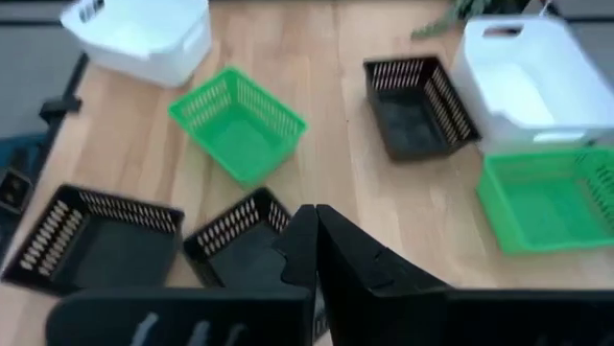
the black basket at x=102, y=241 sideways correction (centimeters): left by 21.5
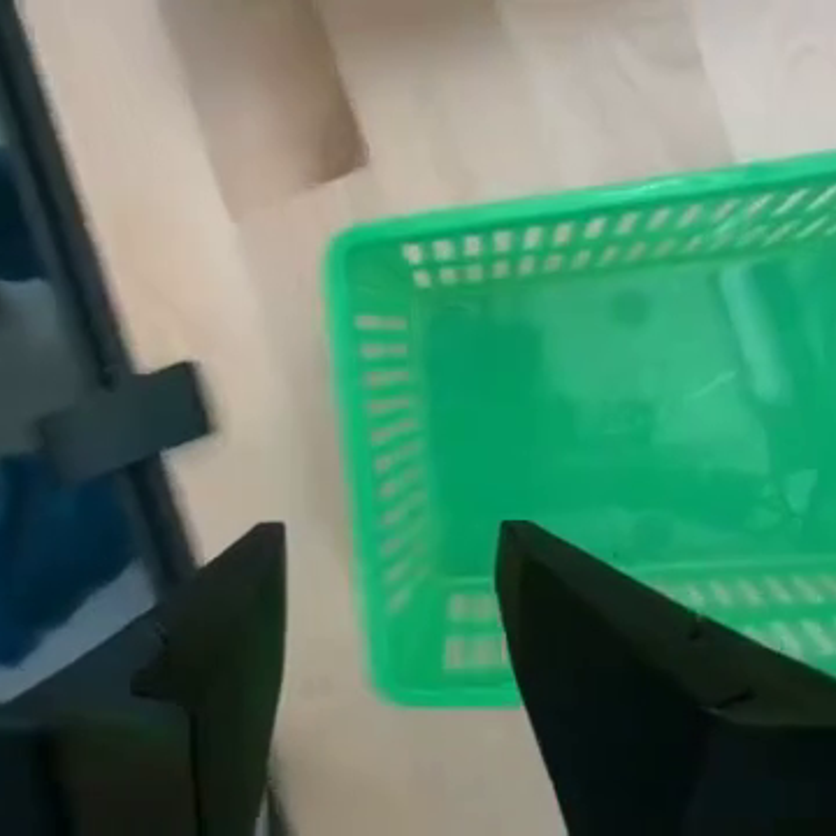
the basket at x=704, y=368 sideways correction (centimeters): right by 9.9
